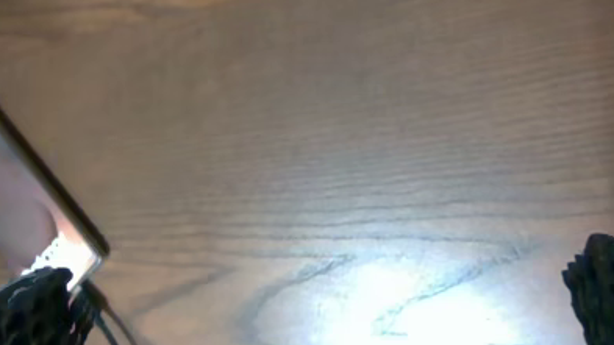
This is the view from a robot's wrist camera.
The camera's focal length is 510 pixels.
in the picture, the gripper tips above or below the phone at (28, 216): Below.
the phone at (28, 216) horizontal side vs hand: Left.
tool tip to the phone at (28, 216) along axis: 24.2 centimetres.
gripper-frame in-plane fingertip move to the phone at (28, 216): Left 20.9 centimetres, down 15.8 centimetres.
